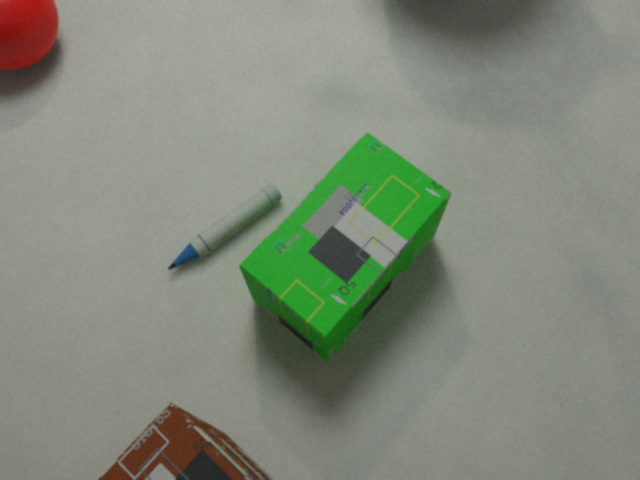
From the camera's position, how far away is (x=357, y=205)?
40.1cm

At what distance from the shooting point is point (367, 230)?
394 millimetres

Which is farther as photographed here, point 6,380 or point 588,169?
point 588,169

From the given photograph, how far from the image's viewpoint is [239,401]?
434 mm

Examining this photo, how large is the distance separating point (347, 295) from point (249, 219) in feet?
0.41

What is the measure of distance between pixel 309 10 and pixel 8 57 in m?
0.25

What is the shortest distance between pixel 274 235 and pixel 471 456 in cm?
19.3

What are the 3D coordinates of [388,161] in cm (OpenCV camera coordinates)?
(4.4, -5.0, 41.2)

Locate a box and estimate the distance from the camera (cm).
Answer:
(345, 245), 39.1 cm

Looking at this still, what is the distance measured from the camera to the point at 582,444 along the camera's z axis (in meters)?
0.42

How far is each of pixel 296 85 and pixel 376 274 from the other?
0.21 m

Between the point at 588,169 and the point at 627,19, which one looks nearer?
the point at 588,169

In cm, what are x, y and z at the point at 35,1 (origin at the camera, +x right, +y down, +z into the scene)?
(-21.7, -18.2, 48.9)

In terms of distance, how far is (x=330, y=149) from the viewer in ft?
1.65

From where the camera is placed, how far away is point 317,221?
1.303ft

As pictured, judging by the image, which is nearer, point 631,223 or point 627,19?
point 631,223

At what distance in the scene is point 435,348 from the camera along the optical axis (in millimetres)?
445

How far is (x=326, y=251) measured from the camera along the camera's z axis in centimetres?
39.0
